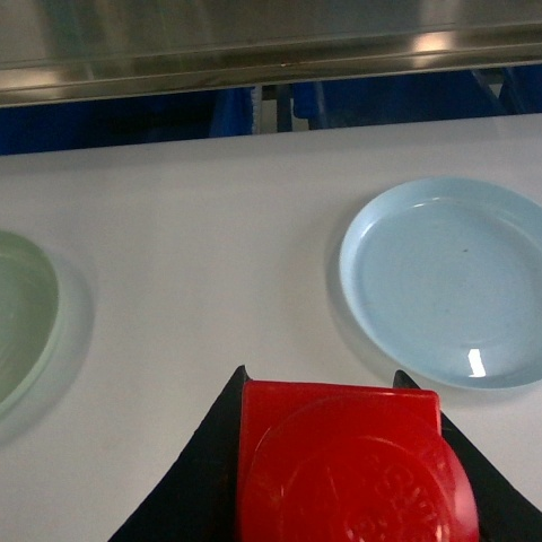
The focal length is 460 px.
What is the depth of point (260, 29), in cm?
32.8
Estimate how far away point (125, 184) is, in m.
0.435
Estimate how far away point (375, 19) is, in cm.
33.1
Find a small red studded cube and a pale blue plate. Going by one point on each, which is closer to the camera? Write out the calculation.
Small red studded cube: at (343, 468), depth ≈ 6.1 cm
Pale blue plate: at (470, 281), depth ≈ 34.9 cm
Depths: 6.1 < 34.9
Answer: small red studded cube
